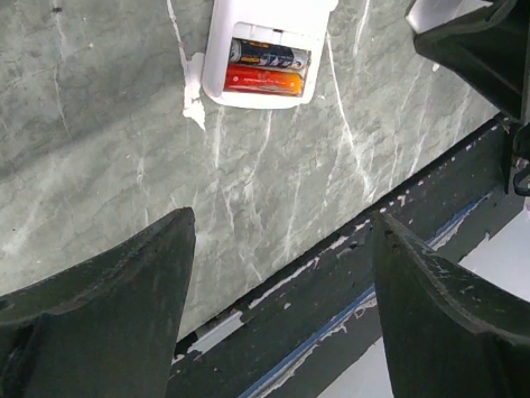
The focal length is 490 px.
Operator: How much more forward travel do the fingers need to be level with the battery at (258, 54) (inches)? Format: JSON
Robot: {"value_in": 3}
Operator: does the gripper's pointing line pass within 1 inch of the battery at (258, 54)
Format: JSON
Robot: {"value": true}
